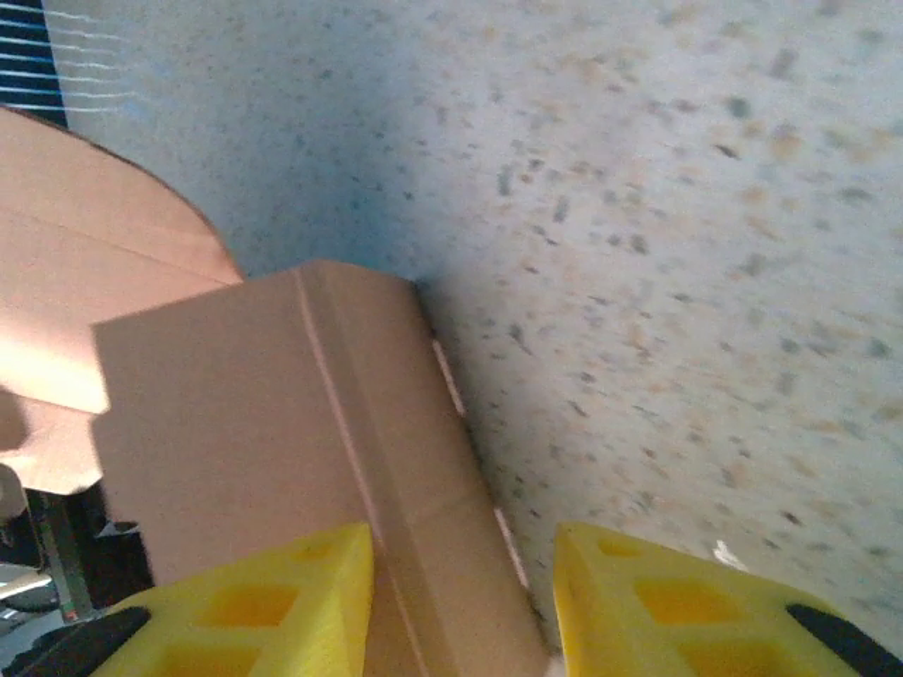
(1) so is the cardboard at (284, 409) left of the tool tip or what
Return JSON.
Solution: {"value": true}
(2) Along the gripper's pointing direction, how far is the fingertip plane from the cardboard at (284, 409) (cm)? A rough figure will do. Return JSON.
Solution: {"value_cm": 2}
